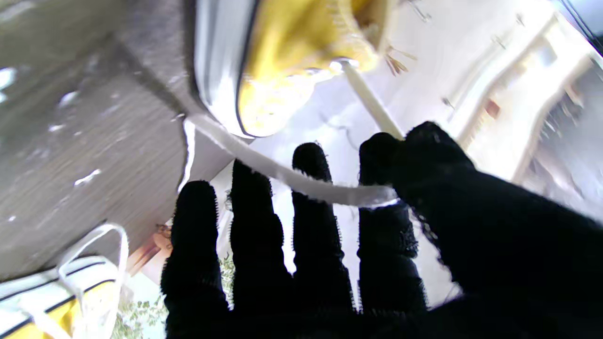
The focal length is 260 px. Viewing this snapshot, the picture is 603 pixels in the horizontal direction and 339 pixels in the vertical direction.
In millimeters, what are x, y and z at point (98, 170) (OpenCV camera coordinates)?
(-124, -2, 157)

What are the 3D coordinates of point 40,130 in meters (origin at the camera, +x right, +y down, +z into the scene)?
(-0.102, -0.017, 0.100)

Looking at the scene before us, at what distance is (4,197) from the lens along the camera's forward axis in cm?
11.2

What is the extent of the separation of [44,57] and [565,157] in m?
1.096

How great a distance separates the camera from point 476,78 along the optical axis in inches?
26.41

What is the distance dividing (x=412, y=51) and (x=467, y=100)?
0.200 meters

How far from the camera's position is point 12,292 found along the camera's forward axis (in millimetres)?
154

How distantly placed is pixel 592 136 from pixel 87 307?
1.205 metres

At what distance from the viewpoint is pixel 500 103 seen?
0.693 m

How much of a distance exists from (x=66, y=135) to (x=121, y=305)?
419 mm

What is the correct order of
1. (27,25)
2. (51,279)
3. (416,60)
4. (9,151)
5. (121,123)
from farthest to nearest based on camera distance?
(416,60), (51,279), (121,123), (9,151), (27,25)

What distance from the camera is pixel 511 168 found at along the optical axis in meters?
0.695

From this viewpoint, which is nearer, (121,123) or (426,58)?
(121,123)

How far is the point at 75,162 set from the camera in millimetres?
133

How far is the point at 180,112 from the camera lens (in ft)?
0.598

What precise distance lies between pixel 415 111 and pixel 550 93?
1.586 ft

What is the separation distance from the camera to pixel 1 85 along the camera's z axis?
7.5 centimetres

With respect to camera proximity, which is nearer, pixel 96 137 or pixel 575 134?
pixel 96 137

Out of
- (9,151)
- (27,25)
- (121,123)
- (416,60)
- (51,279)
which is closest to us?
(27,25)

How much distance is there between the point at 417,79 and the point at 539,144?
43.9 centimetres

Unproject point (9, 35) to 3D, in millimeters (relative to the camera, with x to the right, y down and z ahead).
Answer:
(-78, -37, 67)

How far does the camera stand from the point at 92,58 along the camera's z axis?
0.304ft

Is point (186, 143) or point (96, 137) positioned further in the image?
point (186, 143)
